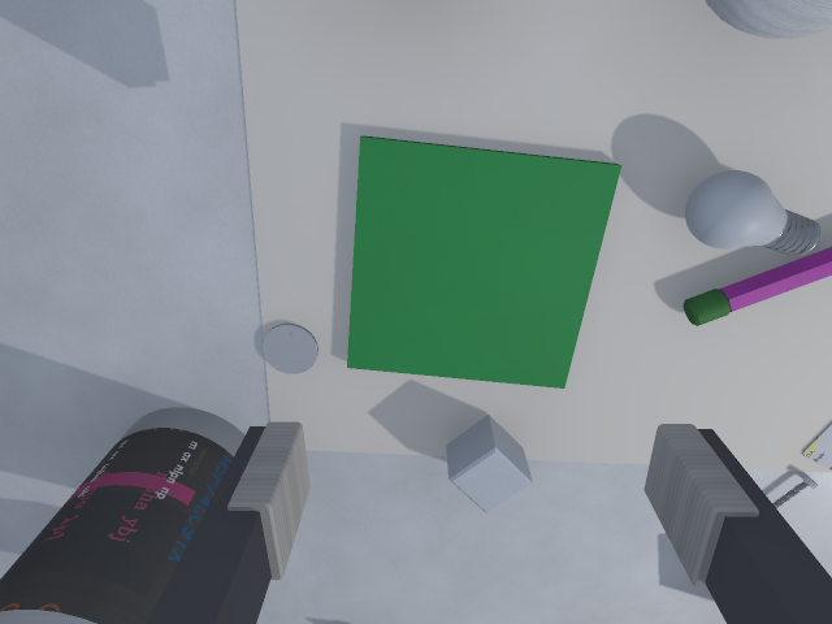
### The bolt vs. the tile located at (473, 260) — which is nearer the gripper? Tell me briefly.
It's the tile that's closer.

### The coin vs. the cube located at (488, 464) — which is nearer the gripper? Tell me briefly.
It's the cube that's closer.

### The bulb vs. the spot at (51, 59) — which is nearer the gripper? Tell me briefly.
It's the bulb that's closer.

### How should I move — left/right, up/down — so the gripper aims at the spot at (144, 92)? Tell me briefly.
Slide 10.9 cm left and 7.6 cm up.

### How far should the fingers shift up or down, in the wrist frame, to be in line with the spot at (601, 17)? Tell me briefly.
I'd say 9.9 cm up.

